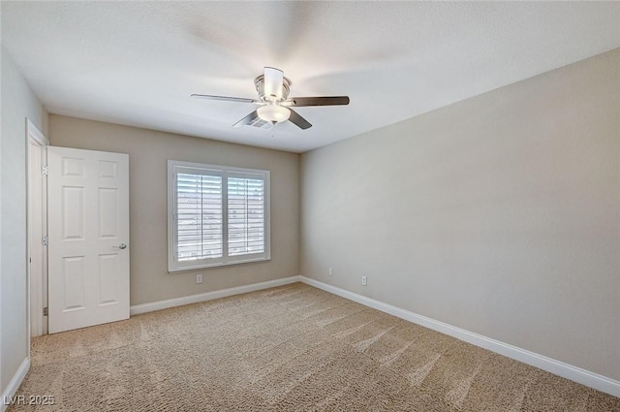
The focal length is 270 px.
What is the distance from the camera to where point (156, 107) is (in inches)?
121

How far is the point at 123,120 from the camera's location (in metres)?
3.51

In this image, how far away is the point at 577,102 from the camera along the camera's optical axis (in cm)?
221

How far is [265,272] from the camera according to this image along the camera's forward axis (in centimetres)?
493

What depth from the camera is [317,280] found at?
4.95 meters

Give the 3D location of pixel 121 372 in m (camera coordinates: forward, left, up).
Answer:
(2.35, 1.63, -1.44)

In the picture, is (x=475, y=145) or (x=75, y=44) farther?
(x=475, y=145)

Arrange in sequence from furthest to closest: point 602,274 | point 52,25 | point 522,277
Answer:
point 522,277
point 602,274
point 52,25

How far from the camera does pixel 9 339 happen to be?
201cm

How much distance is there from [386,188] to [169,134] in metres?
3.27

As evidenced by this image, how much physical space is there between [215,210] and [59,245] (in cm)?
188

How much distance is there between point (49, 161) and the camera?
10.1 feet

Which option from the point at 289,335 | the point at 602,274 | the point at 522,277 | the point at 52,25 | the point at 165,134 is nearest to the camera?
the point at 52,25

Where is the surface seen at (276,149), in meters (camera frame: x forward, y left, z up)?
(5.07, 0.62, 1.05)

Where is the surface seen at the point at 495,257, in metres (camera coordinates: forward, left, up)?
(2.69, -1.84, -0.51)

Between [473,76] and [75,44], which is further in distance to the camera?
[473,76]

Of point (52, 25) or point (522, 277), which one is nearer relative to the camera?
point (52, 25)

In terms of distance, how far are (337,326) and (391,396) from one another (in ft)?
4.23

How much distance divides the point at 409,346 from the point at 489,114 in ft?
8.19

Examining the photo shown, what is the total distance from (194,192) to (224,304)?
1760 millimetres

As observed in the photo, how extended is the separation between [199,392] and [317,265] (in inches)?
120

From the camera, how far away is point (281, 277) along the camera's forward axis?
5.11 m

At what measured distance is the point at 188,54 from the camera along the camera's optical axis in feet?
6.84
